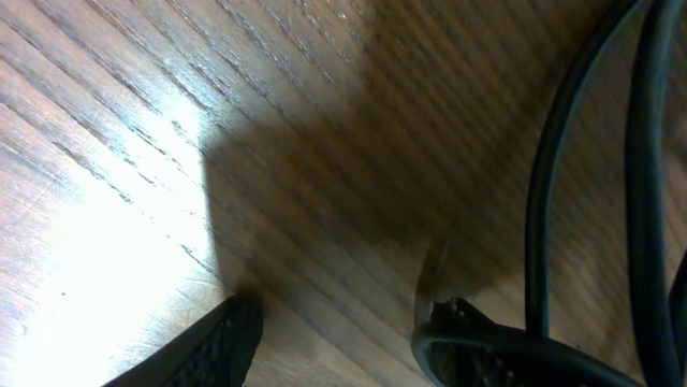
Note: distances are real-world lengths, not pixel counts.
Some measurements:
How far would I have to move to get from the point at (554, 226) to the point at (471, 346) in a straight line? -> about 4.8 cm
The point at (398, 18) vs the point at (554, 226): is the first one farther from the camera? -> no
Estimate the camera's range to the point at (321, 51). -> about 7.3 cm
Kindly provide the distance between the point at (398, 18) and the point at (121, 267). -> about 8.9 cm
